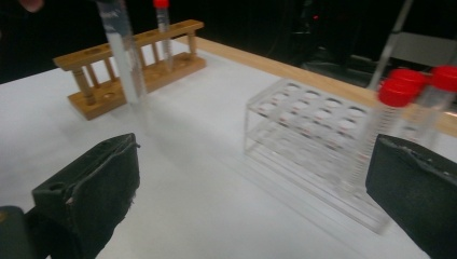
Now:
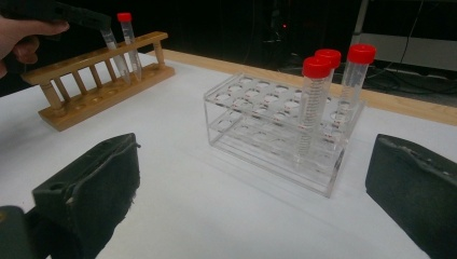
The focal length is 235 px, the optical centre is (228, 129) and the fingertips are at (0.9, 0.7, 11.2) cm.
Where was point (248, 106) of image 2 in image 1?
[297, 121]
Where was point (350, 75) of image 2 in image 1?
[427, 100]
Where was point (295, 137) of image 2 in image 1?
[346, 160]
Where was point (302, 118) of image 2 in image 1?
[360, 143]
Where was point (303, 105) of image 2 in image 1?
[365, 130]
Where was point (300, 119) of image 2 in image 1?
[357, 144]
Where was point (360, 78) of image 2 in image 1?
[437, 105]
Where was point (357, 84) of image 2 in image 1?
[431, 111]
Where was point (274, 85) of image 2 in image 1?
[324, 98]
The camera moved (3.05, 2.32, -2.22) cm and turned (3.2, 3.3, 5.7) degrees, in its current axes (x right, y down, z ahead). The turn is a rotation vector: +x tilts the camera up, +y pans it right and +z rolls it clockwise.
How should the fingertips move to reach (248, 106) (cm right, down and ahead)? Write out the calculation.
Match in image 1: (297, 121)
Lens distortion: small
With the camera's turn undone = (297, 121) rotated by (-3.2, -3.3, -5.7) degrees = (282, 128)
Disparity in x = 282 - 248 = 34 px
Pixels from centre = 282 - 228 = 54 px
Depth = (focal length · move right - pixels from centre · move ahead) / disparity = (235 · 3.05 - 54 · (-2.22)) / 34 = (716.75 - (-119.88)) / 34 = 836.63 / 34 = 24.6 cm
Right of the camera = (x - centre x) · depth / focal length = (248 - 228) · 24.6 / 235 = 2.1 cm
Down from the camera = (y - centre y) · depth / focal length = (106 - 129) · 24.6 / 235 = -2.4 cm
From the fingertips = (right, down, depth) - fingertips = (2.1, -2.4, 24.6) - (0.9, 0.7, 11.2) = (1.2, -3.1, 13.4) cm
Is that point where the fingertips would close? no
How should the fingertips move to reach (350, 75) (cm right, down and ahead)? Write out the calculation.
Match in image 1: (427, 100)
Lens distortion: small
With the camera's turn undone = (427, 100) rotated by (-3.2, -3.3, -5.7) degrees = (401, 96)
Disparity in x = 401 - 350 = 51 px
Pixels from centre = 401 - 228 = 173 px
Depth = (focal length · move right - pixels from centre · move ahead) / disparity = (235 · 3.05 - 173 · (-2.22)) / 51 = (716.75 - (-384.06)) / 51 = 1100.81 / 51 = 21.6 cm
Right of the camera ≈ 11.4 cm
Down from the camera ≈ -5.0 cm
From the fingertips = (right, down, depth) - fingertips = (11.4, -5.0, 21.6) - (0.9, 0.7, 11.2) = (10.5, -5.7, 10.4) cm
Is that point where the fingertips would close? no
